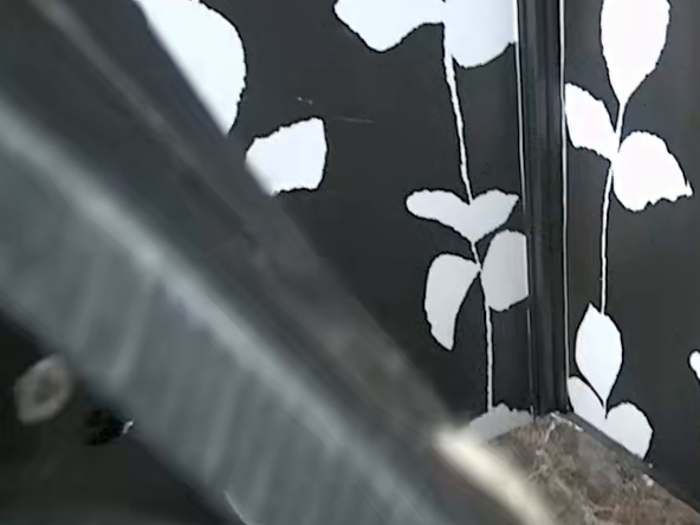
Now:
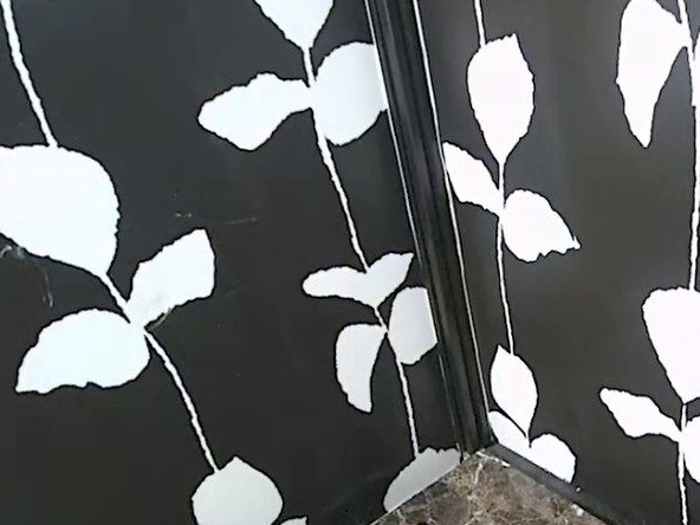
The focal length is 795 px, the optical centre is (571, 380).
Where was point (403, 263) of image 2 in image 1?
[507, 203]
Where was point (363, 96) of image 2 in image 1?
[495, 23]
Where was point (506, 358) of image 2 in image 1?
[595, 318]
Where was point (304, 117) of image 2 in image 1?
[435, 31]
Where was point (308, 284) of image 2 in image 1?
[411, 201]
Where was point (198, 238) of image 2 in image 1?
[314, 126]
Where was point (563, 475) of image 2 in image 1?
[636, 450]
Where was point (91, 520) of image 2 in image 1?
hidden
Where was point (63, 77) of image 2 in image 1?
out of view
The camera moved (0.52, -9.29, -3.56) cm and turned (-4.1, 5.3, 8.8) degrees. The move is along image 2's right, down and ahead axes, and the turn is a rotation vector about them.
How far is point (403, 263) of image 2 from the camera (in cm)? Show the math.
Match in image 1: (507, 203)
Lens distortion: small, but non-square pixels can throw off triangulation
Estimated depth ≈ 80.6 cm
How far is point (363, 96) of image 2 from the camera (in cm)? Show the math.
Match in image 1: (495, 23)
Lens distortion: small, but non-square pixels can throw off triangulation
Estimated depth ≈ 72.3 cm
